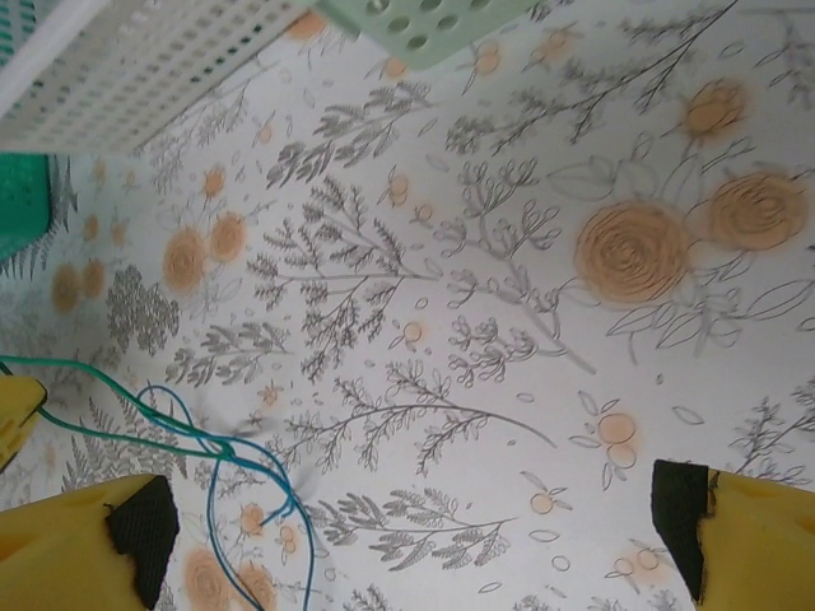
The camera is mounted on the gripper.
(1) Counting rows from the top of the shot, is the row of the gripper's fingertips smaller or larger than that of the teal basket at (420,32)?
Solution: Larger
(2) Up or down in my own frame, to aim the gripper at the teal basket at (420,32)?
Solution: Up
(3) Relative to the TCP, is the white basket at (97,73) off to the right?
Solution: No
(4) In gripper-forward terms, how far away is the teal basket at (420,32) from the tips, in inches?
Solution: Approximately 6.3 inches
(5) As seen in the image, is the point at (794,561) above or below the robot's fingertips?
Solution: Below
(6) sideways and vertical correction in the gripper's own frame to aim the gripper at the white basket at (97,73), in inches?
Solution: Left 6.1 inches / up 2.9 inches
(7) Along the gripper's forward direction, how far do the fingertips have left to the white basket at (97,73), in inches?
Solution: Approximately 7.8 inches
